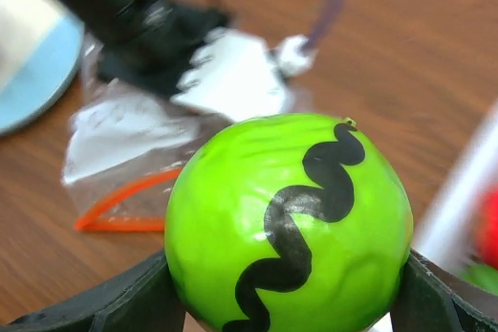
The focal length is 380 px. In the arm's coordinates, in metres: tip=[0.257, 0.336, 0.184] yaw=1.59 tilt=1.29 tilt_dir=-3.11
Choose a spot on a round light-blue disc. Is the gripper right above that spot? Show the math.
Round light-blue disc: at (27, 73)
Where the gripper would land: (289, 248)
Error right in the image: about -0.286 m
Error up in the image: about 0.237 m
Image right, in the arm's axes = (cos(yaw), sin(yaw)) = (cos(1.59), sin(1.59)) = (-0.019, 1.000)
Image up, in the arm's axes = (-sin(yaw), cos(yaw)) = (-1.000, -0.019)
Move = error right * image right + error up * image up = -0.286 * (-0.019, 1.000) + 0.237 * (-1.000, -0.019) = (-0.232, -0.291) m
Target = tip + move = (0.257, 0.336) + (-0.232, -0.291) = (0.025, 0.045) m
Distance to move = sqrt((-0.232)^2 + (-0.291)^2) = 0.372 m
Lined up (within 0.02 m)? 0.372 >= 0.02, so no
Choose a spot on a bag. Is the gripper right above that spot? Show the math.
Bag: at (137, 148)
Where the gripper would land: (289, 248)
Error right in the image: about -0.137 m
Error up in the image: about 0.125 m
Image right, in the arm's axes = (cos(yaw), sin(yaw)) = (cos(1.59), sin(1.59)) = (-0.019, 1.000)
Image up, in the arm's axes = (-sin(yaw), cos(yaw)) = (-1.000, -0.019)
Move = error right * image right + error up * image up = -0.137 * (-0.019, 1.000) + 0.125 * (-1.000, -0.019) = (-0.122, -0.139) m
Target = tip + move = (0.257, 0.336) + (-0.122, -0.139) = (0.135, 0.197) m
Distance to move = sqrt((-0.122)^2 + (-0.139)^2) = 0.185 m
Lined up (within 0.02 m)? 0.185 >= 0.02, so no
